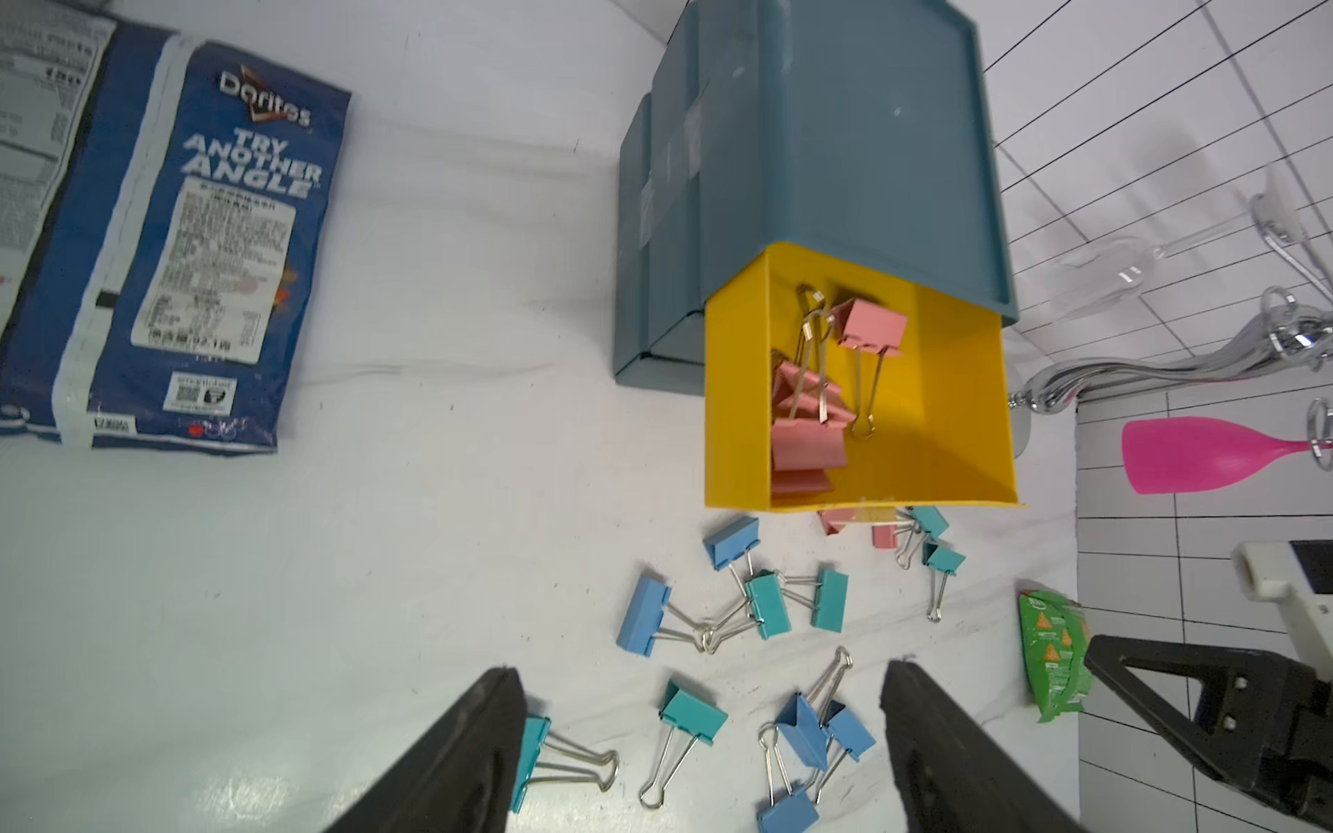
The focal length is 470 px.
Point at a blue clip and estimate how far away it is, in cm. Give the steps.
Position in the image: (733, 539)
Edge pixels: (710, 556), (758, 525)
Size in pixels = √((758 - 710)² + (556 - 525)²) = 57 px
Physical size ≈ 5.2 cm
Depth = focal length · physical size / size in pixels = 470 · 5.2 / 57 = 42.9 cm
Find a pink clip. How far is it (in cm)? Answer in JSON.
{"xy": [872, 327], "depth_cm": 30.2}
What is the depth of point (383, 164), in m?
0.335
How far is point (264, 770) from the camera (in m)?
0.257
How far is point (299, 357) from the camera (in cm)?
29.4
